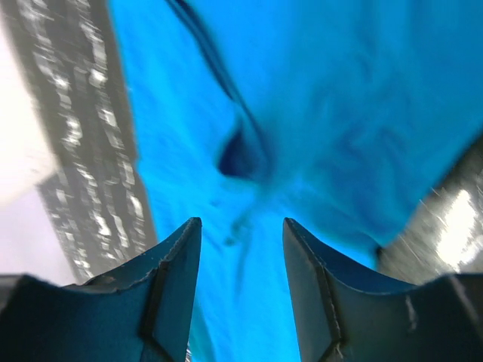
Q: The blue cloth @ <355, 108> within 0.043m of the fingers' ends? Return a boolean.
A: false
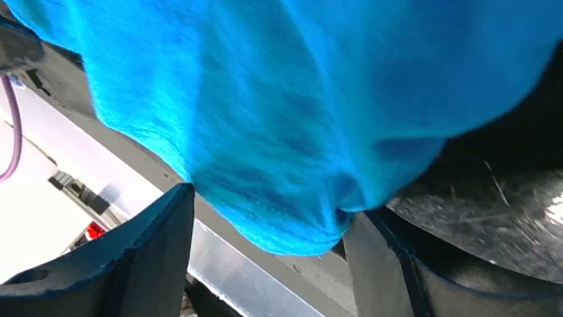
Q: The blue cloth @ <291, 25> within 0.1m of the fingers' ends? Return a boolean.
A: true
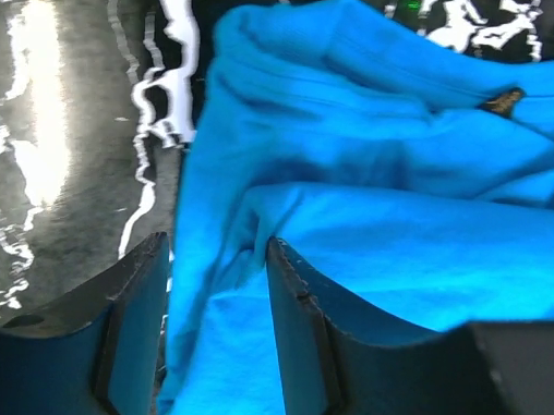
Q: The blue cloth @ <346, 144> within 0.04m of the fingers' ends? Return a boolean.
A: false
